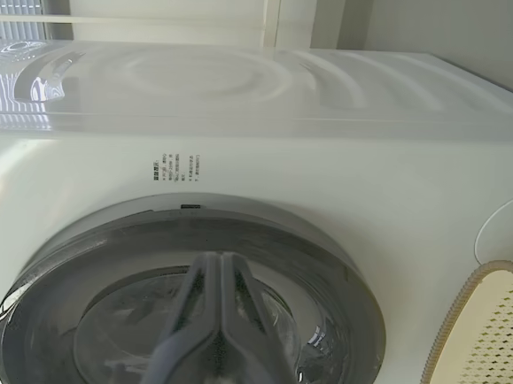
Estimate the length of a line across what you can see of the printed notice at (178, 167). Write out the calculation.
Real size ≈ 4.7 cm
Edges: (151, 167), (200, 167)
Apparent size = 200 − 151 = 49 px
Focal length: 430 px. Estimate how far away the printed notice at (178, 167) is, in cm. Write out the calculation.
Depth = focal length × real size / apparent size = 430 × 4.7 / 49 = 41.2 cm
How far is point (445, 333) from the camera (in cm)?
50.5
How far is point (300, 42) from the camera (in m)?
1.178
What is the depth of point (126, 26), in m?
1.148
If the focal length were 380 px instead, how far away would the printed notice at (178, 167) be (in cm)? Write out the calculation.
Depth = focal length × real size / apparent size = 380 × 4.7 / 49 = 36.4 cm
